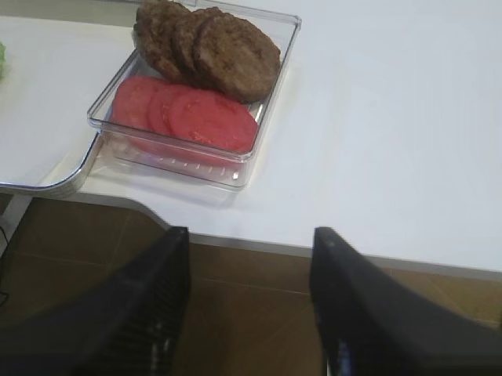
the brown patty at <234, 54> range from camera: 35.6cm
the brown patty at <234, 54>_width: 8.4cm
